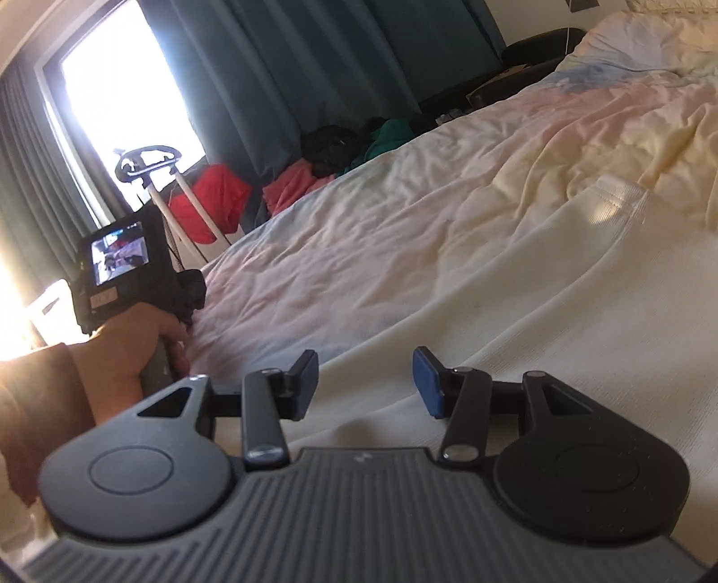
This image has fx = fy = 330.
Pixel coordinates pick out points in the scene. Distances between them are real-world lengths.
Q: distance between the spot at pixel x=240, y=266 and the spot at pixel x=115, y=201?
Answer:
155.2cm.
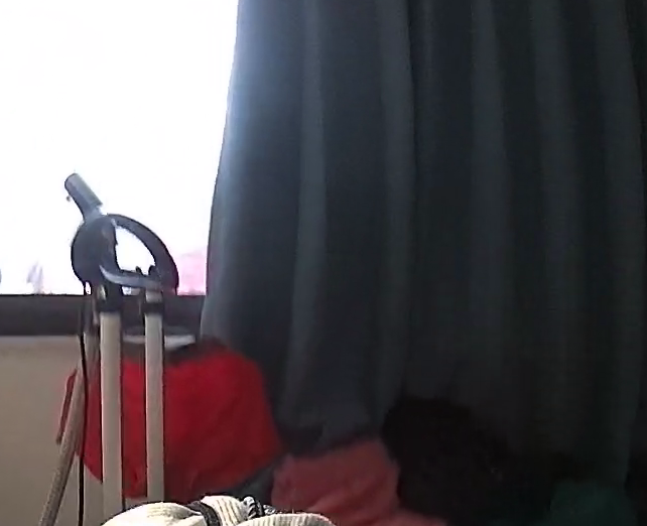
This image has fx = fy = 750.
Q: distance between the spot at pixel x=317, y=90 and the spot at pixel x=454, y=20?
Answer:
35.0cm.
